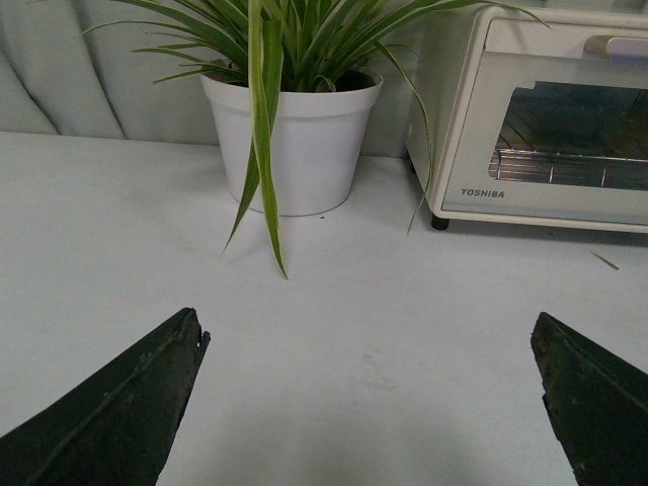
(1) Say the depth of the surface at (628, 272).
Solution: 37.4 cm
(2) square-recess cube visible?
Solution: No
